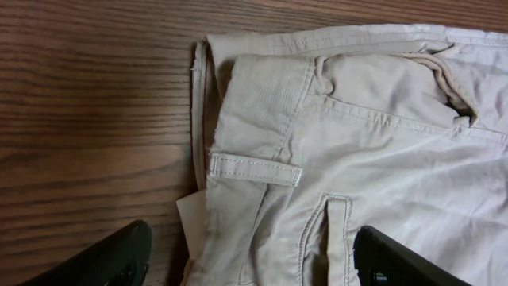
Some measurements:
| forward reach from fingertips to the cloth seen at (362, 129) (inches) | 4 |
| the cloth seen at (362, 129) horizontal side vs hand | right |
